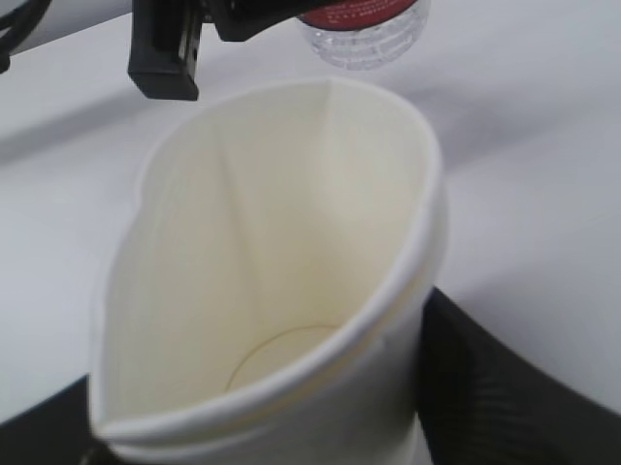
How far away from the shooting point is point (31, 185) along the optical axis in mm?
368

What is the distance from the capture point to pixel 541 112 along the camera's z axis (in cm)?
28.7

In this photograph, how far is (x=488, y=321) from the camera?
0.634 feet

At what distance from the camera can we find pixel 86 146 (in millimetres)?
395

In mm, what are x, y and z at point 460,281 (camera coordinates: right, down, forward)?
(65, 29, 210)

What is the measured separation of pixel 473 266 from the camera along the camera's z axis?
0.705 feet

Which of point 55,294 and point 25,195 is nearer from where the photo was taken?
point 55,294

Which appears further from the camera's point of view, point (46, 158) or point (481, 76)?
point (46, 158)

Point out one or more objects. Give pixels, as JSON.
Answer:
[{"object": "cup", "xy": [282, 263]}]

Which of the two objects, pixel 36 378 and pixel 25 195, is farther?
pixel 25 195

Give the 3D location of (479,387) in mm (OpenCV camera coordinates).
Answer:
(28, 28, 79)

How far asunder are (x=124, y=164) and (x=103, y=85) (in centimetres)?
17.7

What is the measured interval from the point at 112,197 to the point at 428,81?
237 millimetres

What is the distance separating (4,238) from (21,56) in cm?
43.1

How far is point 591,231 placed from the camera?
8.45 inches

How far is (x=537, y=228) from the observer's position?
223 mm

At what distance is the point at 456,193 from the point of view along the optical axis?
0.829 ft

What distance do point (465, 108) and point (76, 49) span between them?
20.19 inches
